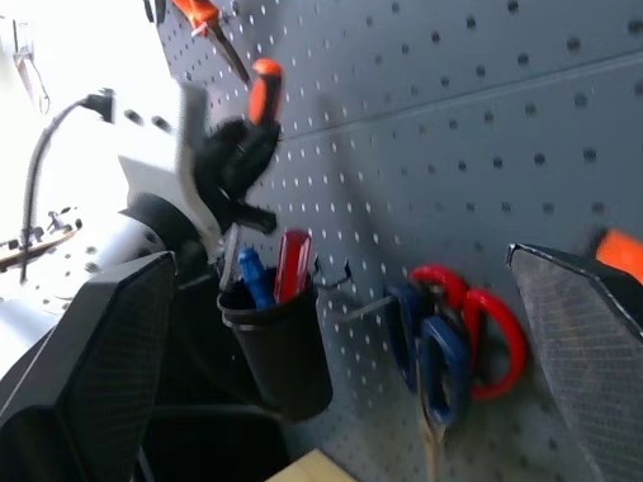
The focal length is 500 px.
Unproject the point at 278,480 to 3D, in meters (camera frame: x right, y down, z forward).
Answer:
(-0.055, 0.300, 0.638)

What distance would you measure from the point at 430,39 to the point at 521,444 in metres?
0.255

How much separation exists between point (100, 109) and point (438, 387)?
284 mm

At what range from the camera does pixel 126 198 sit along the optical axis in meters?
0.286

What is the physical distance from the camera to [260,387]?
426 millimetres

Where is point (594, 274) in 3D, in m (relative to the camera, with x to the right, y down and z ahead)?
(0.043, 0.005, 0.083)

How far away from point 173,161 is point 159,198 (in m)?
0.030

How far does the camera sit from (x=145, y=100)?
24.8cm

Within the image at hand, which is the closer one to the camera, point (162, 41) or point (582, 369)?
point (582, 369)

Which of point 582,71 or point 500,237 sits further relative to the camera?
point 500,237

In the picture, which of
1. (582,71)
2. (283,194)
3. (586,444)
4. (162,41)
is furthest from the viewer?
(162,41)

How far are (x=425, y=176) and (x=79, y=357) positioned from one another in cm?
27.9

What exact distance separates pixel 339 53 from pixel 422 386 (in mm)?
246

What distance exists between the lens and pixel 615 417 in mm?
77

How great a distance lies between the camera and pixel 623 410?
0.075 m

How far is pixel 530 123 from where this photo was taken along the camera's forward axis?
0.814ft

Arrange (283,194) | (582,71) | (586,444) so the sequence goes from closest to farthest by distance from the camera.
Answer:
(586,444) < (582,71) < (283,194)

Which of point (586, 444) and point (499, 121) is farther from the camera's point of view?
point (499, 121)

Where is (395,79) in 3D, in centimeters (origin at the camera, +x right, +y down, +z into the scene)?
(4.5, -10.0, 31.0)

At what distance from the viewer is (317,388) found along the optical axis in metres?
0.424

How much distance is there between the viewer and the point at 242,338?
40.3cm

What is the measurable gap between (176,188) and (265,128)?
100 mm

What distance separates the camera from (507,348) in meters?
0.306
